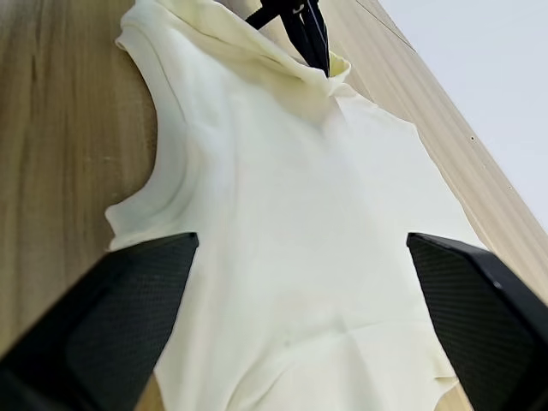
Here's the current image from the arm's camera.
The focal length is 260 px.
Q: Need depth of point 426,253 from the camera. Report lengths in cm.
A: Approximately 8.7 cm
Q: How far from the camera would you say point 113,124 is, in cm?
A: Approximately 16.6 cm
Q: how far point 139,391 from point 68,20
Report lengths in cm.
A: Approximately 24.2 cm
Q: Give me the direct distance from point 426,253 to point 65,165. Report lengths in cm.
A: Approximately 17.8 cm
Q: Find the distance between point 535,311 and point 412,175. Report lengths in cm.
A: Approximately 34.0 cm
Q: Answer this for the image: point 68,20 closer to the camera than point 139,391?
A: No
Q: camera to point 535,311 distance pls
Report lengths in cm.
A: Approximately 5.2 cm
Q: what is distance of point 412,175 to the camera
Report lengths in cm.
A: Approximately 35.6 cm
